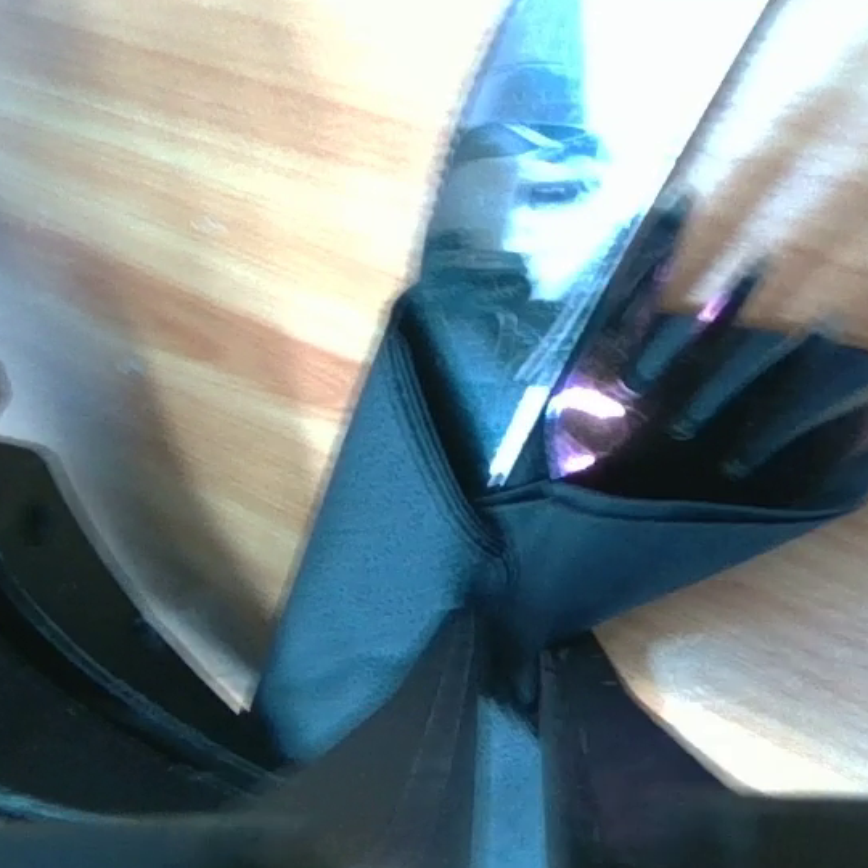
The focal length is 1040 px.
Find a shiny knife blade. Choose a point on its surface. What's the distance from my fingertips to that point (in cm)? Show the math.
Where the fingertips would meet: pixel (508, 632), depth ≈ 14.9 cm
Shiny knife blade: pixel (635, 12), depth ≈ 8.7 cm
Forward = object depth - fingertip depth = 8.7 - 14.9 = -6.2 cm
Right of the fingertips ≈ 1.1 cm
Down from the fingertips ≈ -5.9 cm
Total distance = sqrt(forward^2 + right^2 + down^2) = sqrt((-6.2)^2 + 1.1^2 + (-5.9)^2) = 8.6 cm
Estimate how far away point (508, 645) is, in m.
0.135
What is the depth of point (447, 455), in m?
0.127
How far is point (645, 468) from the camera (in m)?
0.114
